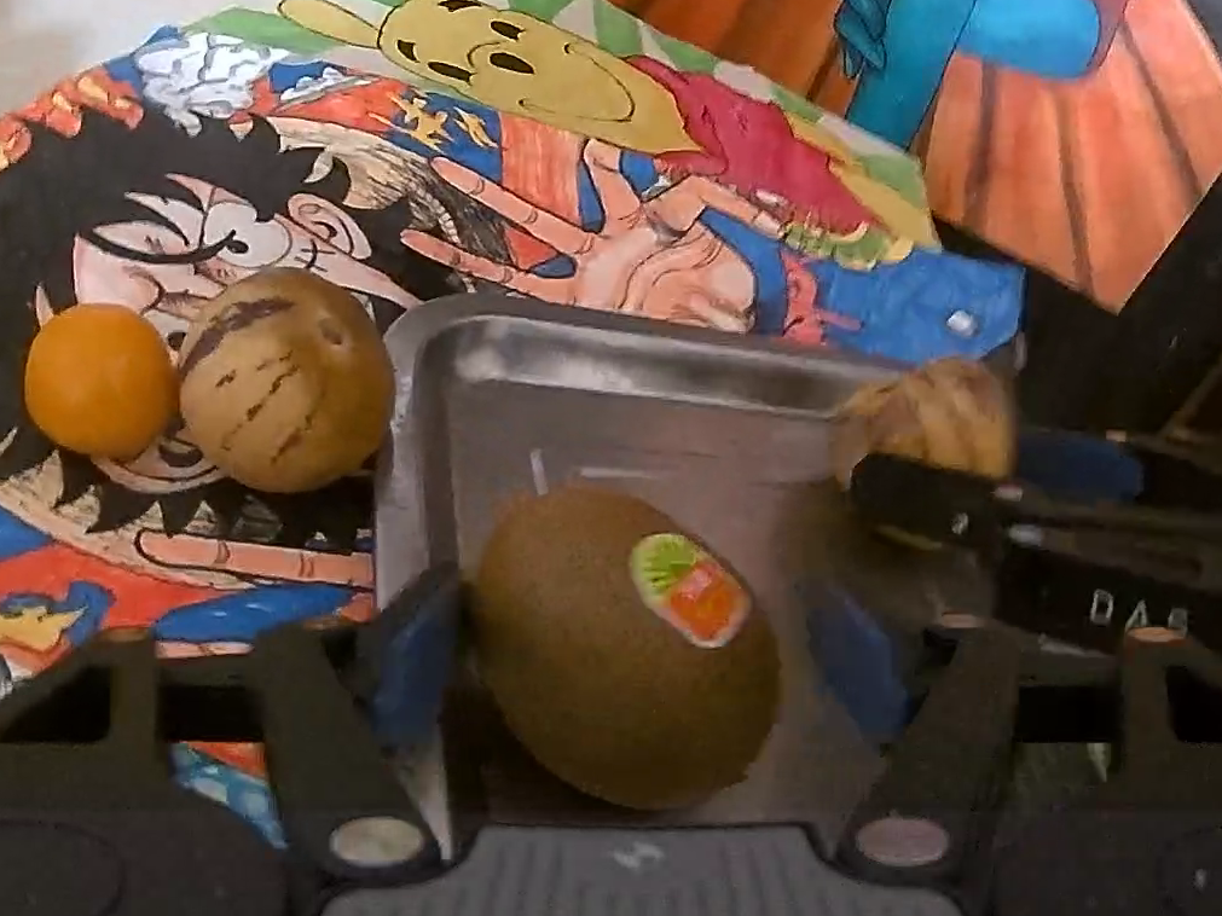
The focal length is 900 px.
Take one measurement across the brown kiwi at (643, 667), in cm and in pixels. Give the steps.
Real size ≈ 5.4 cm
Edges: (481, 560), (763, 747)
Size in the image = sqrt((763 - 481)^2 + (747 - 560)^2) = 338 px
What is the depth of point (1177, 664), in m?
0.080
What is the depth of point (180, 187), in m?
0.249
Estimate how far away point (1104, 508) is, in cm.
16.0
